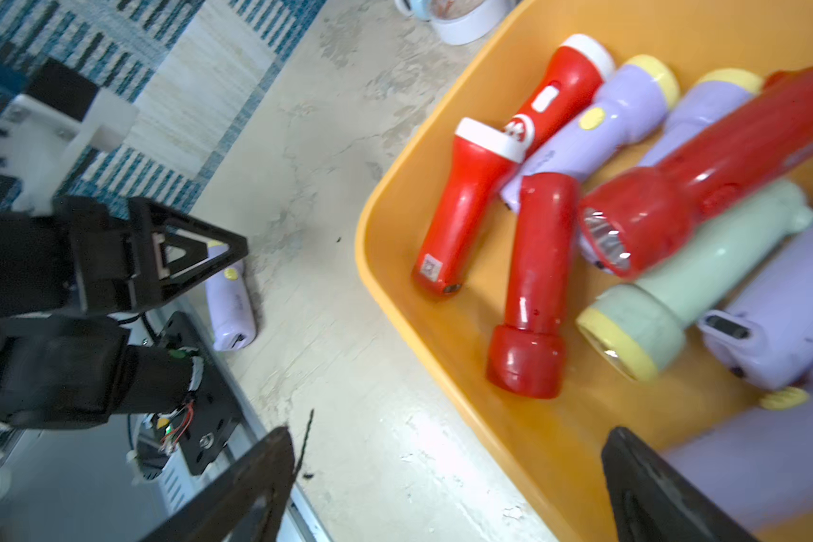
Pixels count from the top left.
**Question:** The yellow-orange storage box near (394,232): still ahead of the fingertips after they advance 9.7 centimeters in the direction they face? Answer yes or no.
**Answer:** Yes.

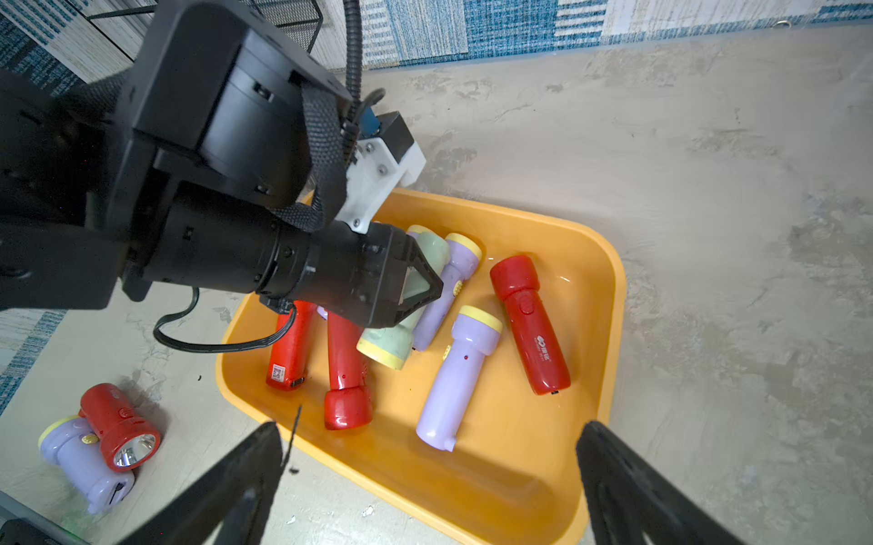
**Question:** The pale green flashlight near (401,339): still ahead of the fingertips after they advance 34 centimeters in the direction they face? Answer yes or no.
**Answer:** No.

